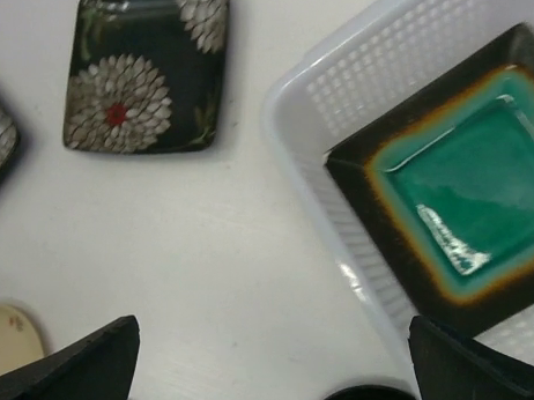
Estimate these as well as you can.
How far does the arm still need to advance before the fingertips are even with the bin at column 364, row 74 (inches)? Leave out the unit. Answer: 11.5
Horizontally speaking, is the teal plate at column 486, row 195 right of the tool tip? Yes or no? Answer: Yes
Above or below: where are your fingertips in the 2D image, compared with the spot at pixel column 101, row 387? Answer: Above
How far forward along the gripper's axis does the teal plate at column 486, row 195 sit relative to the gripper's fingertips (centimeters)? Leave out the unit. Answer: 21.9
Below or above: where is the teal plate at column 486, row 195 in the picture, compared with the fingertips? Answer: Above
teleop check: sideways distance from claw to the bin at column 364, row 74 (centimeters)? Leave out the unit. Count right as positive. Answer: 7.9
